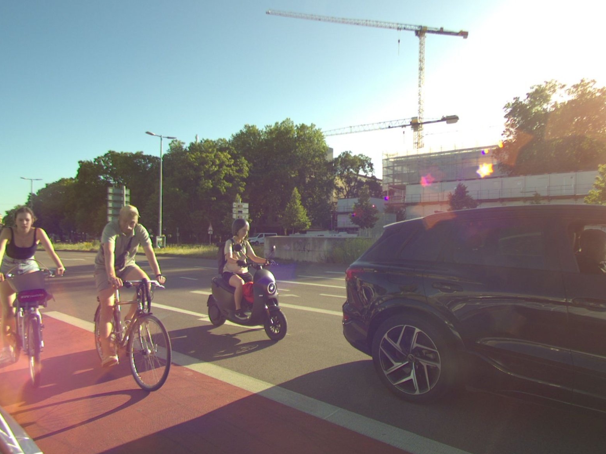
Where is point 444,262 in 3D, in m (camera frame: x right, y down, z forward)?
(1.19, 0.29, 3.27)

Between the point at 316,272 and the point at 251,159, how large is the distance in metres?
60.1

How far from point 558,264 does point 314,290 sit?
24.3 ft

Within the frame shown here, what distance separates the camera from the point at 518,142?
52.3 meters

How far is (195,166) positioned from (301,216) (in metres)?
26.9

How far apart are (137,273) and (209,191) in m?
60.3

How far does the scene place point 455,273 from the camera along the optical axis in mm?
3037

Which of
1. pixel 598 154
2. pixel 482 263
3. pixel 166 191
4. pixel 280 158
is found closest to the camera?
pixel 482 263

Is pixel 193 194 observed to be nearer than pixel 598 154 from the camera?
No

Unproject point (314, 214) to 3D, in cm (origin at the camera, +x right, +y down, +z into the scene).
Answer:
(220, -249, 7812)

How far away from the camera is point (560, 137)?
47.8 metres

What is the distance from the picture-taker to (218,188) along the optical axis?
6144 cm

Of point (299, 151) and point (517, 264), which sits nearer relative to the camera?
point (517, 264)

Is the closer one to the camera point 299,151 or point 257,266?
point 257,266

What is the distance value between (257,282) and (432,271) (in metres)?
3.22

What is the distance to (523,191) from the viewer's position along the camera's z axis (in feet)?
146

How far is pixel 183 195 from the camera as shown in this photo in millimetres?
65000

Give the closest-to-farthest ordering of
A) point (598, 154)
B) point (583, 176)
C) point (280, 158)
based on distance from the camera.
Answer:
point (583, 176) < point (598, 154) < point (280, 158)

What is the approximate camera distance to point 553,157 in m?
53.1

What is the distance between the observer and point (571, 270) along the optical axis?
8.87 feet

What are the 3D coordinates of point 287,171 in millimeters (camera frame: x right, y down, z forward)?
(-2936, -10188, 73817)

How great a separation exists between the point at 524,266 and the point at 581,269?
35cm

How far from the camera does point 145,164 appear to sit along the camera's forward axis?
3038 inches
